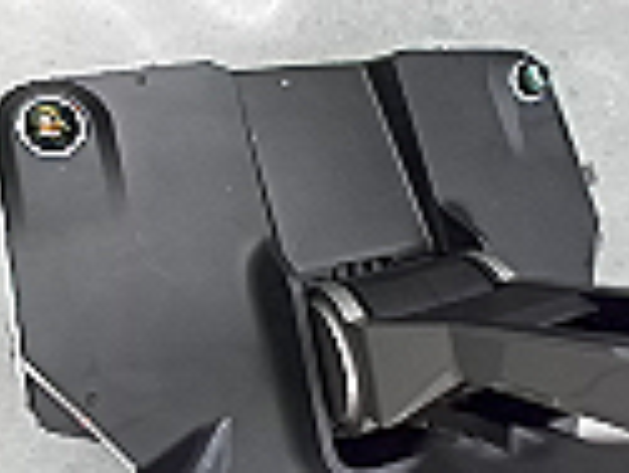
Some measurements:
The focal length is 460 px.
Find the depth of pixel 168,52. I need it in mm. Tell me briefly. Answer: 725 millimetres or so.
depth of pixel 470,349
I need it in mm. Tell me briefly. Answer: Estimated at 262 millimetres.
I'd like the distance from the camera to pixel 591,279. I need it in mm. Tell me briefly. Answer: Roughly 576 millimetres from the viewpoint.
Between pixel 319,294 and pixel 349,188, which is nearer the lens? Tell me briefly. Answer: Should be pixel 319,294.
How far back from the lens is pixel 364,379 in mm? Tell me briefly. Answer: The depth is 349 millimetres.
